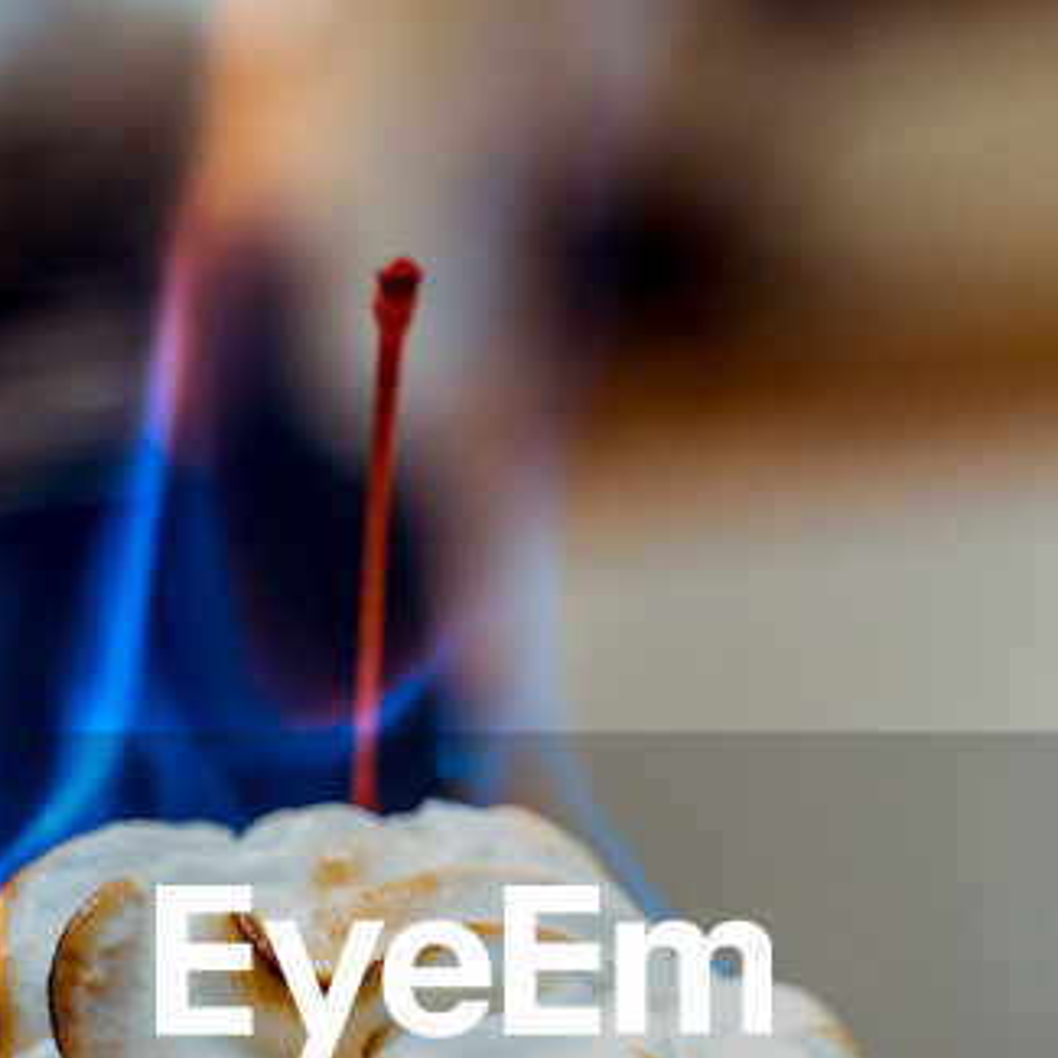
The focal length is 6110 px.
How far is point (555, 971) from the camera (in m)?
0.437
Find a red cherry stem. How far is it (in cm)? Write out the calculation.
Position in the image: (379, 519)
Opposite edges: (362, 808), (405, 255)
Apparent size = √((405 - 362)² + (808 - 255)²) = 555 px
Real size ≈ 4.0 cm
Depth = focal length · real size / apparent size = 6110 · 4.0 / 555 = 44.0 cm
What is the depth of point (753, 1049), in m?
0.435
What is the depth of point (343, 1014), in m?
0.428
